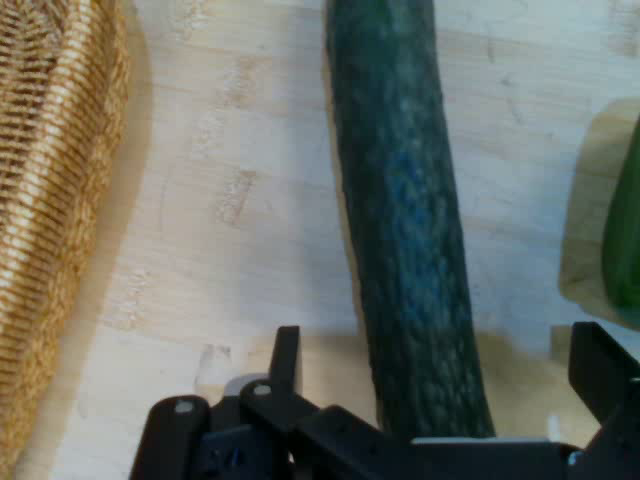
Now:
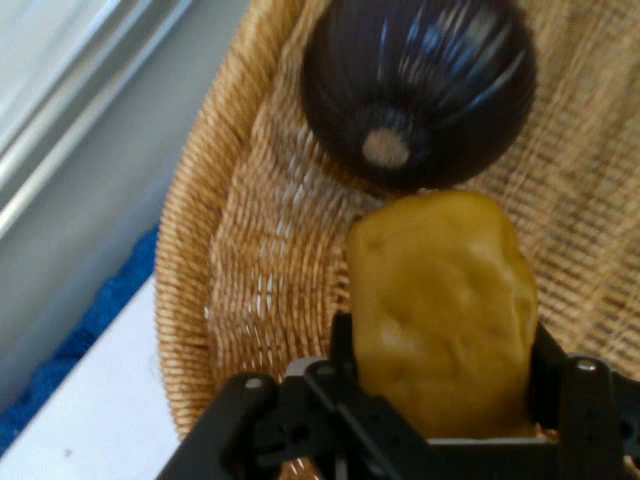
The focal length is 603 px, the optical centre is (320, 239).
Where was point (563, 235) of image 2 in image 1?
out of view
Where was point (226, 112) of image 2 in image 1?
out of view
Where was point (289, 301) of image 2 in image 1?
out of view
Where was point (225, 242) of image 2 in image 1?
out of view
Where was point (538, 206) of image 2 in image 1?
out of view
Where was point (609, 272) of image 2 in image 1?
out of view
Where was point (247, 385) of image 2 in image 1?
on the gripper
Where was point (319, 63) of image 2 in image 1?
out of view
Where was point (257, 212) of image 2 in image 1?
out of view
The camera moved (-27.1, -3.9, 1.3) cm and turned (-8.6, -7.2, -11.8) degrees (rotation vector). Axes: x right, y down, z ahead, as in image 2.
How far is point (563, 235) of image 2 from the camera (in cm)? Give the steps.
Match in image 1: out of view, so can't triangulate
Estimated depth ~ 24.5 cm
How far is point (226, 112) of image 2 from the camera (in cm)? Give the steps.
Match in image 1: out of view, so can't triangulate
Estimated depth ~ 22.0 cm
